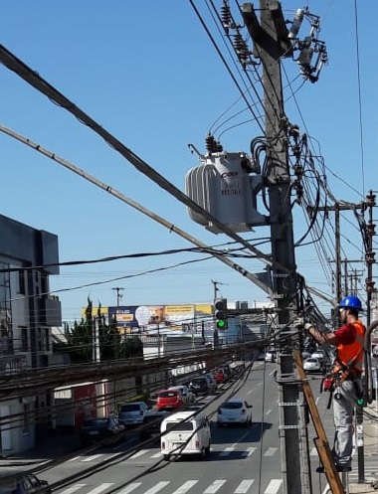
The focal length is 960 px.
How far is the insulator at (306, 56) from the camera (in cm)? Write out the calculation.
Edge pixels: (310, 46), (302, 65)
Real size ≈ 31.9 cm
Apparent size = √((310 - 302)² + (65 - 46)²) = 21 px
Distance from the camera = focal length · real size / apparent size = 960 · 31.9 / 21 = 1458.3 cm
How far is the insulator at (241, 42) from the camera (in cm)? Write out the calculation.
Edge pixels: (236, 33), (243, 50)
Real size ≈ 24.5 cm
Apparent size = √((243 - 236)² + (50 - 33)²) = 18 px
Distance from the camera = focal length · real size / apparent size = 960 · 24.5 / 18 = 1306.7 cm
